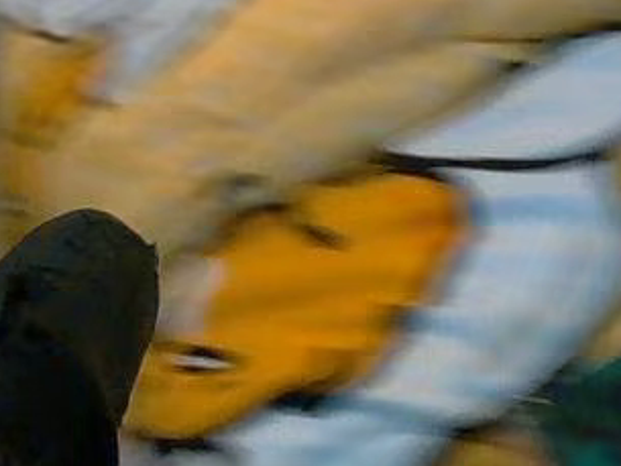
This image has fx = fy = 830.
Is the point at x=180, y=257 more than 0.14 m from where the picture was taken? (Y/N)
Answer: Y
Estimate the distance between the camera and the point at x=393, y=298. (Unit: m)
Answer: Depth: 0.26 m.
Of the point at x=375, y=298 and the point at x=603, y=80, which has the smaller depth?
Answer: the point at x=375, y=298
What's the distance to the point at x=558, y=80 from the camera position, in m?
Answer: 0.31 m.
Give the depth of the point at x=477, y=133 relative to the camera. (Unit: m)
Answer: 0.31 m or so.
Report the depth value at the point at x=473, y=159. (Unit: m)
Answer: It's roughly 0.30 m from the lens.
